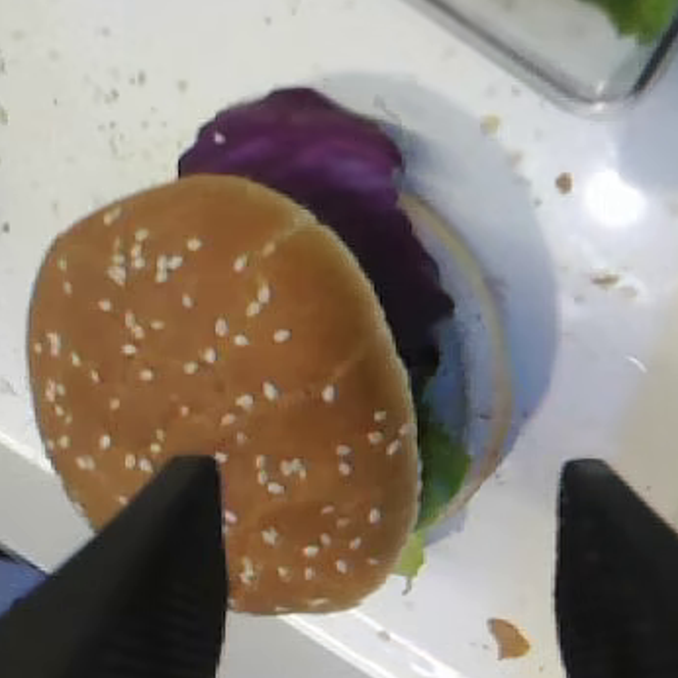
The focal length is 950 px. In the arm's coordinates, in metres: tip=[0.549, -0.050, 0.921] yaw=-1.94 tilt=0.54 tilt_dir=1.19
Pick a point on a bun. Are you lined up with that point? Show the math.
Bun: pixel (204, 322)
Going straight down, the gripper lands at: (627, 287)
Gap right in the image ≈ -0.054 m
Gap up in the image ≈ 0.005 m (measured parallel to the ground, though from here the point appears below the landing spot)
Image right, in the arm's axes = (cos(yaw), sin(yaw)) = (cos(-1.94), sin(-1.94)) = (-0.361, -0.933)
Image up, in the arm's axes = (-sin(yaw), cos(yaw)) = (0.933, -0.361)
Move = gap right × image right + gap up × image up = -0.054 × (-0.361, -0.933) + 0.005 × (0.933, -0.361) = (0.024, 0.049) m
Target = tip + move = (0.549, -0.050) + (0.024, 0.049) = (0.573, -0.001) m
Length of the move = √(0.024² + 0.049²) = 0.055 m
Lined up (within 0.02 m)? 0.055 ≥ 0.02, so no
